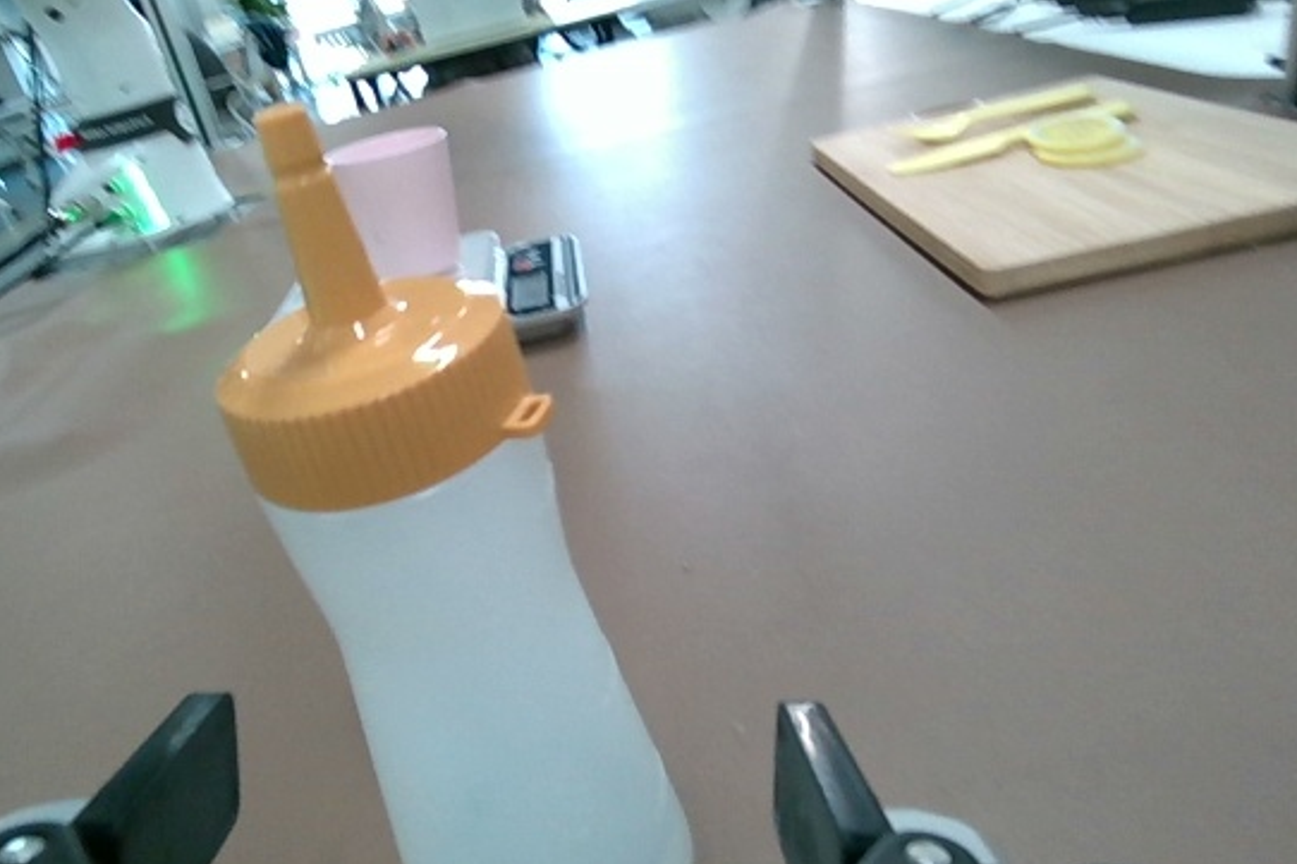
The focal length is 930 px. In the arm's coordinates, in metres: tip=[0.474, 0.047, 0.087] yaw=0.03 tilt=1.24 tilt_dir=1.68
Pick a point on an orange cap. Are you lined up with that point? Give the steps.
Orange cap: at (374, 391)
Going straight down, the gripper lands at: (514, 719)
Gap right in the image ≈ -0.005 m
Gap up in the image ≈ 0.004 m
Image right, in the arm's axes = (cos(yaw), sin(yaw)) = (cos(0.03), sin(0.03)) = (1.000, 0.030)
Image up, in the arm's axes = (-sin(yaw), cos(yaw)) = (-0.030, 1.000)
Move = gap right × image right + gap up × image up = -0.005 × (1.000, 0.030) + 0.004 × (-0.030, 1.000) = (-0.005, 0.004) m
Target = tip + move = (0.474, 0.047) + (-0.005, 0.004) = (0.469, 0.051) m
Distance to move = √((-0.005)² + 0.004²) = 0.006 m
Lined up (within 0.02 m)? 0.006 < 0.02, so yes
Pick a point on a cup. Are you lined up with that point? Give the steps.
Cup: at (396, 173)
Going straight down, the gripper lands at: (514, 719)
Gap right in the image ≈ -0.086 m
Gap up in the image ≈ 0.423 m
Image right, in the arm's axes = (cos(yaw), sin(yaw)) = (cos(0.03), sin(0.03)) = (1.000, 0.030)
Image up, in the arm's axes = (-sin(yaw), cos(yaw)) = (-0.030, 1.000)
Move = gap right × image right + gap up × image up = -0.086 × (1.000, 0.030) + 0.423 × (-0.030, 1.000) = (-0.099, 0.420) m
Target = tip + move = (0.474, 0.047) + (-0.099, 0.420) = (0.375, 0.467) m
Distance to move = √((-0.099)² + 0.420²) = 0.432 m
Lined up (within 0.02 m)? 0.432 ≥ 0.02, so no
